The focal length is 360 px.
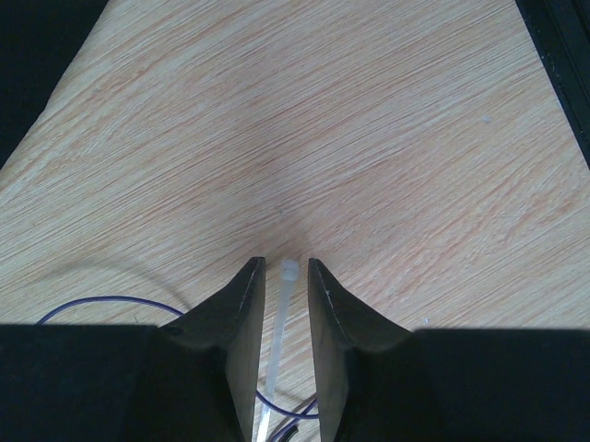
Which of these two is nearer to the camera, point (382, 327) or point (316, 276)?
point (382, 327)

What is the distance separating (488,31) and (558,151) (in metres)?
0.058

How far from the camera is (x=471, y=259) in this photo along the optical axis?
0.156m

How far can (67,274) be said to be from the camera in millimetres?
151

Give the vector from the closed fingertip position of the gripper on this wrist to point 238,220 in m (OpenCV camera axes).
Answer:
(-0.019, -0.019, 0.001)

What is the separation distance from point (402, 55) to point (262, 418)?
0.167 meters

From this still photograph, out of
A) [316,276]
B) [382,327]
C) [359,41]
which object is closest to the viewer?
[382,327]

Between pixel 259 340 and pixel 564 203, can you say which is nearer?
pixel 259 340

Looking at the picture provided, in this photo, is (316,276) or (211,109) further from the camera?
(211,109)

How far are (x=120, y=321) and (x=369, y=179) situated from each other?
4.81 inches

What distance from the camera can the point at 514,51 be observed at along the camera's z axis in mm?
143

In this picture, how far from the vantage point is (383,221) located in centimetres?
15.2

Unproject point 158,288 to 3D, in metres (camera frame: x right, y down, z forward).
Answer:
(-0.059, 0.028, 0.153)

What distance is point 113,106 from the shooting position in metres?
0.140

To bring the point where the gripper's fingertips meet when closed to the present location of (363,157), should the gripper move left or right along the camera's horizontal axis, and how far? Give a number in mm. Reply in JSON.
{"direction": "right", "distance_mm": 33}

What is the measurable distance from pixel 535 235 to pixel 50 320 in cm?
21.3

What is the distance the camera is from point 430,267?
0.512 ft

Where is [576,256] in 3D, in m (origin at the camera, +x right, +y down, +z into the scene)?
(0.123, 0.015, 0.158)

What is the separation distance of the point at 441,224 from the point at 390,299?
0.128 feet

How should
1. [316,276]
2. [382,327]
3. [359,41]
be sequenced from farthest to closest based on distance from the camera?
[359,41], [316,276], [382,327]

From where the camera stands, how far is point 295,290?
0.510 ft

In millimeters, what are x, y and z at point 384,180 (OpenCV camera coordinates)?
(36, -18, 149)

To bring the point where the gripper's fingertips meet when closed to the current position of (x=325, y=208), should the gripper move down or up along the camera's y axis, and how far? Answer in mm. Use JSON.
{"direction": "up", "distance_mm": 24}

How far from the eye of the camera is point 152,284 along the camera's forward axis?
153 mm

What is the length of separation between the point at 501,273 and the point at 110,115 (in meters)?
0.176

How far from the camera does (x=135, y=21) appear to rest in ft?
0.445

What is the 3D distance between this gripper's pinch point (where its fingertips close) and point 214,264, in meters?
0.029
